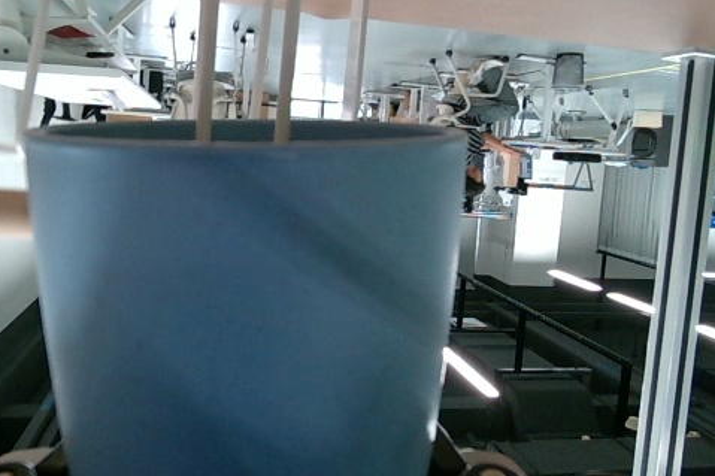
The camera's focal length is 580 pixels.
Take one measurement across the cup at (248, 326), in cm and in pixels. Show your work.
Physical span ≈ 6.9 cm
Edges: (44, 326), (448, 326)
Span in pixels = 448 - 44 = 404 px
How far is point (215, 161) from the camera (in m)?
0.077
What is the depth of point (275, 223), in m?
0.079
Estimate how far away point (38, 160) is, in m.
0.090
